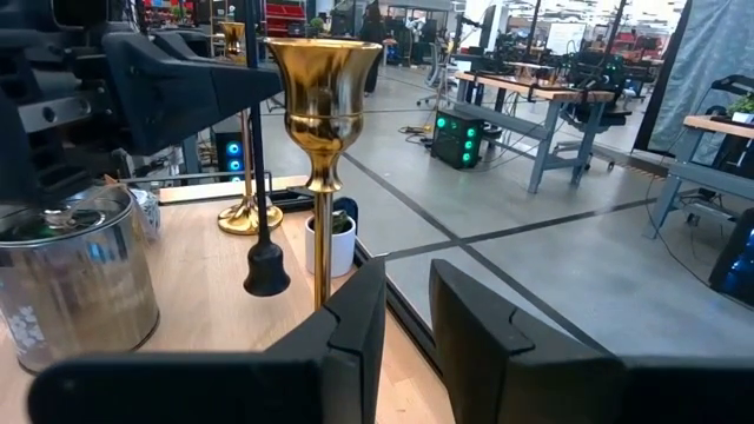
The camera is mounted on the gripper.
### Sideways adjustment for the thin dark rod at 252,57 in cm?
Roughly 8.1 cm to the left.

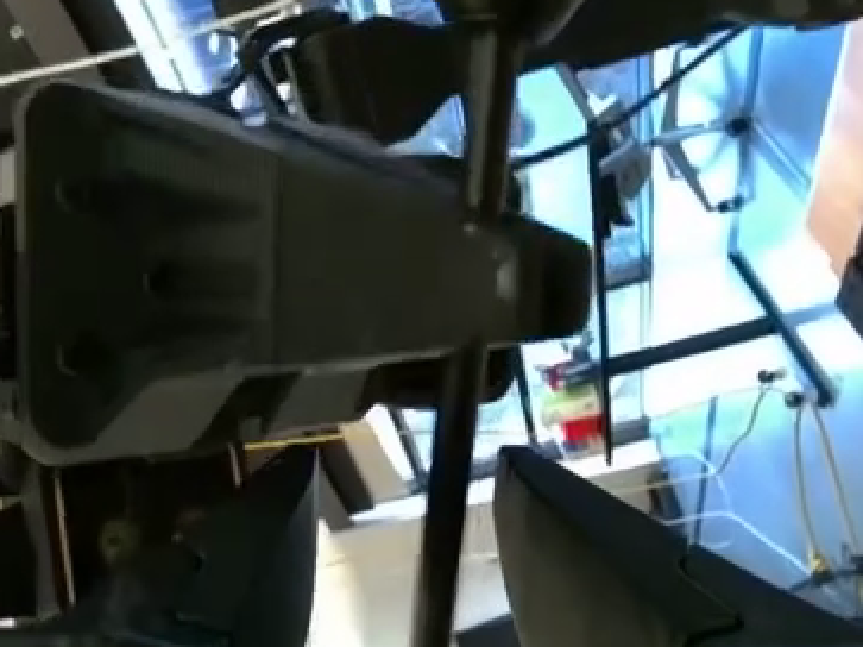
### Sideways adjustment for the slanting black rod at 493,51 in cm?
Roughly 0.8 cm to the right.

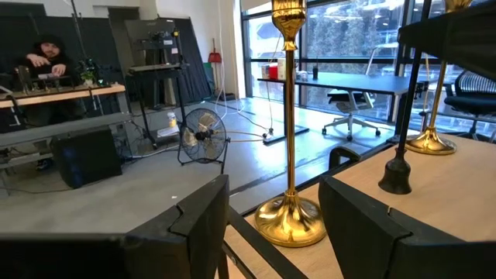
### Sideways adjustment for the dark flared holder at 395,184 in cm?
Roughly 14.5 cm to the right.

